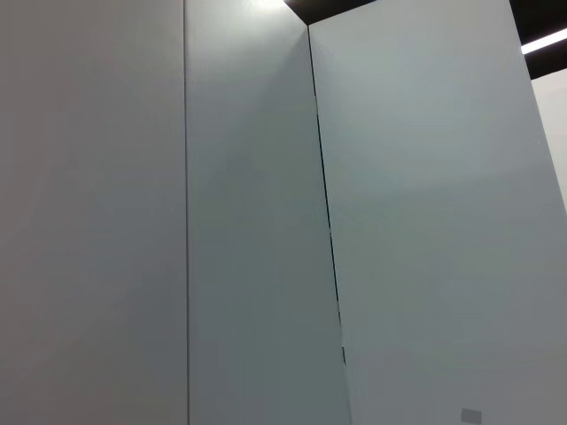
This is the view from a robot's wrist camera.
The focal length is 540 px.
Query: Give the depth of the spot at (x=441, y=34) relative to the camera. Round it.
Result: The spot at (x=441, y=34) sits about 41 inches away.
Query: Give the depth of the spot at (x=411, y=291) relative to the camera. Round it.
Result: The spot at (x=411, y=291) sits about 37 inches away.
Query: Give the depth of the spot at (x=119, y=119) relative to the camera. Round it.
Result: The spot at (x=119, y=119) sits about 25 inches away.
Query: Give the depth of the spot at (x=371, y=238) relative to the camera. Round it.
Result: The spot at (x=371, y=238) sits about 40 inches away.
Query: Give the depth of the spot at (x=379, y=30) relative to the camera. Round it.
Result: The spot at (x=379, y=30) sits about 44 inches away.
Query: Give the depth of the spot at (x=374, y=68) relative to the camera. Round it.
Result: The spot at (x=374, y=68) sits about 43 inches away.
